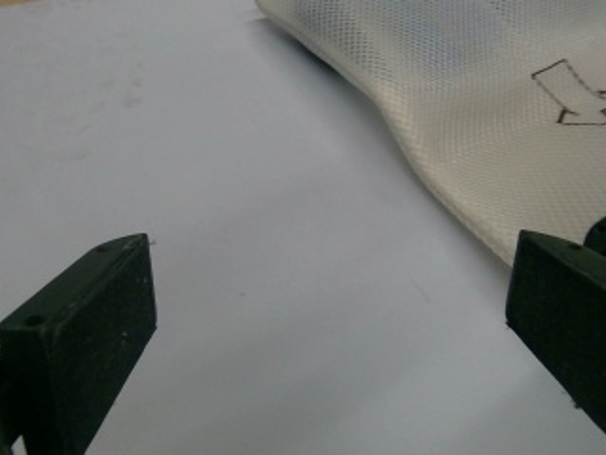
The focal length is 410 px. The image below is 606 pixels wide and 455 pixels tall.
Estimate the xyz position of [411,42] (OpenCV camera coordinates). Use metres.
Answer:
(0.069, -0.117, 0.262)

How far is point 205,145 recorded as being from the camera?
244 mm

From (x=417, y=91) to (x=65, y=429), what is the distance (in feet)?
0.773

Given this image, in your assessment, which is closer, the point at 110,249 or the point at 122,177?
the point at 110,249

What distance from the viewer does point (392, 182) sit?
0.231 metres

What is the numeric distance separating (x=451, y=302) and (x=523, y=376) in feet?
0.130

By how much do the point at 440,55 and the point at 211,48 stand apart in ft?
0.542

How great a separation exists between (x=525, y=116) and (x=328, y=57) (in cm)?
13.0

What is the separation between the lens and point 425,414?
6.21 inches

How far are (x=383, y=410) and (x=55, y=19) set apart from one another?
377mm

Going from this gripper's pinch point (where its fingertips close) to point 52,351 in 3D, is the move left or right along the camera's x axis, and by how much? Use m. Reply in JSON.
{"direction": "left", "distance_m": 0.042}

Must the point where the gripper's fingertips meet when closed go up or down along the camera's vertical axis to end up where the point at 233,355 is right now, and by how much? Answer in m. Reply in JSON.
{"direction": "down", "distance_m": 0.045}

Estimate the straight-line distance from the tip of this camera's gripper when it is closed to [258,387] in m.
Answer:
0.076

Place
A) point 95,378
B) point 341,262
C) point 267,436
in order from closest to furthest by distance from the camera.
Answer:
point 95,378, point 267,436, point 341,262

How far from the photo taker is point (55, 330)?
0.060m

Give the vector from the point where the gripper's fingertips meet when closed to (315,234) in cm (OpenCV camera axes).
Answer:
(0.1, -0.4, 9.3)

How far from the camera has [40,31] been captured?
12.48 inches

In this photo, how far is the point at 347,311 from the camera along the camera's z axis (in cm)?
18.2

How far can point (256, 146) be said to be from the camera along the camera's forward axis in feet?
0.802

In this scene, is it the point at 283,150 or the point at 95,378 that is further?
the point at 283,150

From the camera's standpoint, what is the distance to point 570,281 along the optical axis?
0.260ft

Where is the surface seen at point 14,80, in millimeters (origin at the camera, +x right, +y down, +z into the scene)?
(-202, -103, 277)

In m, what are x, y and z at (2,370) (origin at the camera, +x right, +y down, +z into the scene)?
(-0.045, 0.022, 0.060)

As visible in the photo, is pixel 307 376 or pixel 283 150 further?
pixel 283 150

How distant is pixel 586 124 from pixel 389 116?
131 mm

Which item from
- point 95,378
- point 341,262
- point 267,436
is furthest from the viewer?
point 341,262

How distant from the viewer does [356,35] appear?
257mm
